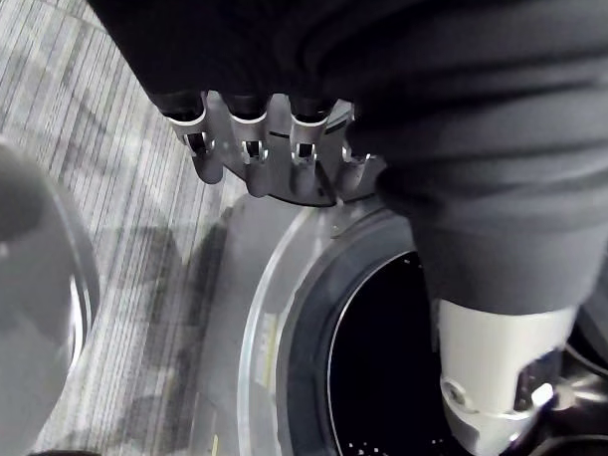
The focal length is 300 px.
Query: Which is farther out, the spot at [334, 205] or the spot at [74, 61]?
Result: the spot at [74, 61]
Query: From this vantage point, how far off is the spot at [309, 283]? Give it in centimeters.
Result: roughly 38.1 centimetres
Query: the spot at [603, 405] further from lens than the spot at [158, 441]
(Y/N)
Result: N
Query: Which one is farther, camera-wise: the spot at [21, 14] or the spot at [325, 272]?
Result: the spot at [21, 14]
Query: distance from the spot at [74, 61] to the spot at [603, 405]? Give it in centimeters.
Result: roughly 78.1 centimetres
